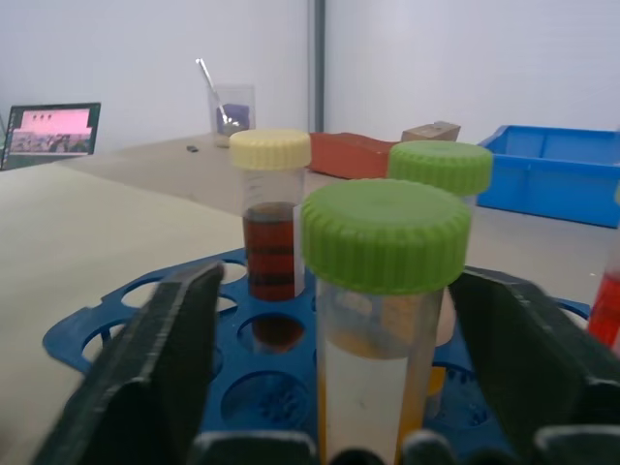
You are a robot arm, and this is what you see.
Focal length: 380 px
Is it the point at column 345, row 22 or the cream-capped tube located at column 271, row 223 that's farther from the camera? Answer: The point at column 345, row 22
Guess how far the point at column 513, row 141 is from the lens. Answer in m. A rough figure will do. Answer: ~0.57 meters
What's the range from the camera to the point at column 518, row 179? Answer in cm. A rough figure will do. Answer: ~37 centimeters
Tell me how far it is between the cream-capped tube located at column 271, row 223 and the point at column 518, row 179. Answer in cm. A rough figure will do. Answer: ~30 centimeters
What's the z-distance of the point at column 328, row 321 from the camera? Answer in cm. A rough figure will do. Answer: ~8 centimeters
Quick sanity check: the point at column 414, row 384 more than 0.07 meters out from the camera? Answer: Yes
